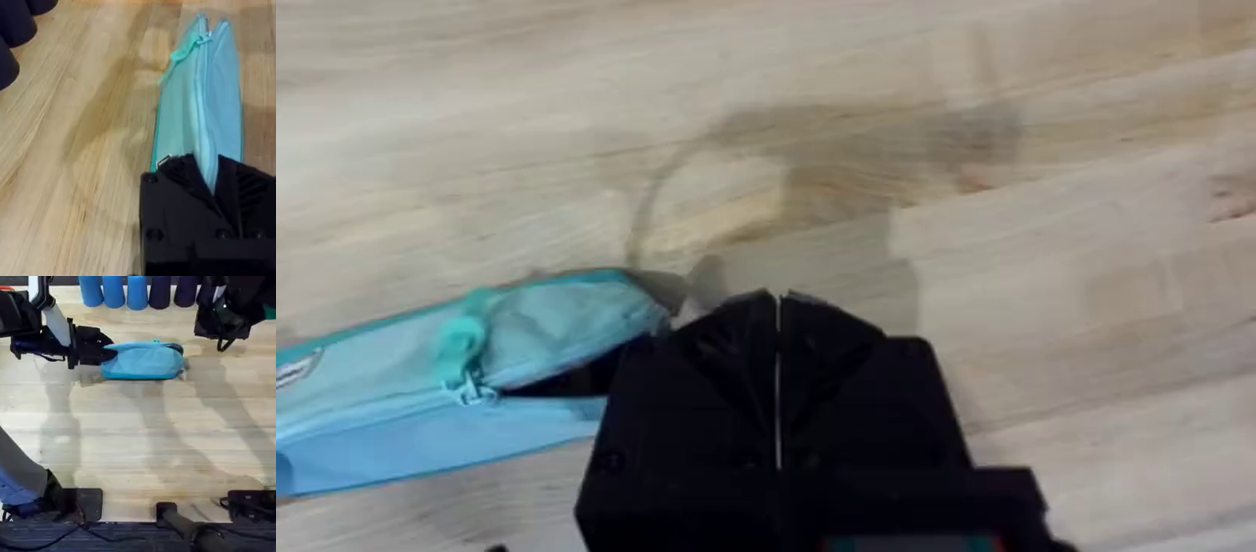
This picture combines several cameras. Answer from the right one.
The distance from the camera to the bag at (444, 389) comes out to twenty-two centimetres.
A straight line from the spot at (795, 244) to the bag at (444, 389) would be eighteen centimetres long.
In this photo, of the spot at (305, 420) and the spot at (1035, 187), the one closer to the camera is the spot at (305, 420).
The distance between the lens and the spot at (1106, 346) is thirty-two centimetres.
